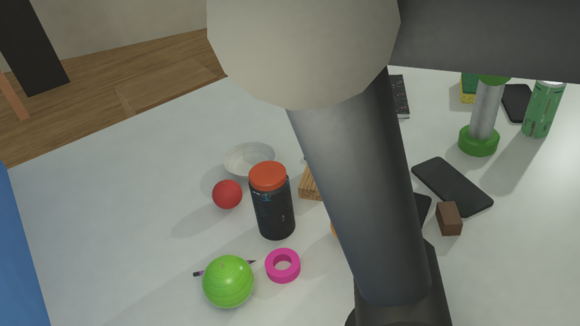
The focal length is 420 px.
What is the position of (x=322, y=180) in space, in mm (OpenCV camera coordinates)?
(26, 14, 345)

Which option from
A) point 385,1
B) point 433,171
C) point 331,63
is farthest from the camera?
point 433,171

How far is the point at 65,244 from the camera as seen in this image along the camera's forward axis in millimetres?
811

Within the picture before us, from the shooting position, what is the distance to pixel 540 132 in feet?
2.899

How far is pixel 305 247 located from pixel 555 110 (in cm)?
58.2

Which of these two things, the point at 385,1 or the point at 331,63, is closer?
the point at 385,1

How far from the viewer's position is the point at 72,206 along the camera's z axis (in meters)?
0.889

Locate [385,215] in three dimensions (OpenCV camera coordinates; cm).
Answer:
(8.1, 4.5, 35.6)

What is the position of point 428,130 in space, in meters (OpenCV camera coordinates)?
(0.315, -0.073, 0.958)

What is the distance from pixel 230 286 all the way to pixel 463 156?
55.8 centimetres

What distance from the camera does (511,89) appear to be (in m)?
1.034

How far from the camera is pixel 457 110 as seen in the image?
1.006 meters

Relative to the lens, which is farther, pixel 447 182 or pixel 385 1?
pixel 447 182

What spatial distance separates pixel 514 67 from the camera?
270mm

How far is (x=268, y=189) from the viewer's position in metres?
0.676

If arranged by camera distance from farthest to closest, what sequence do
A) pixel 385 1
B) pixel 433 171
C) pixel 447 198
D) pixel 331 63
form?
pixel 433 171, pixel 447 198, pixel 331 63, pixel 385 1

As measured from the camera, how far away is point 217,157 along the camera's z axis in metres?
0.964

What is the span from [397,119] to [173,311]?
1.703 feet

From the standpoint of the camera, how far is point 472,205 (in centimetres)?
76.8

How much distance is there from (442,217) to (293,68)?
0.565 m

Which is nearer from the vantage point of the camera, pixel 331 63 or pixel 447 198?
pixel 331 63

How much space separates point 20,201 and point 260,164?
0.585 meters

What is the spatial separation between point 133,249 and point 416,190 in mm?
551
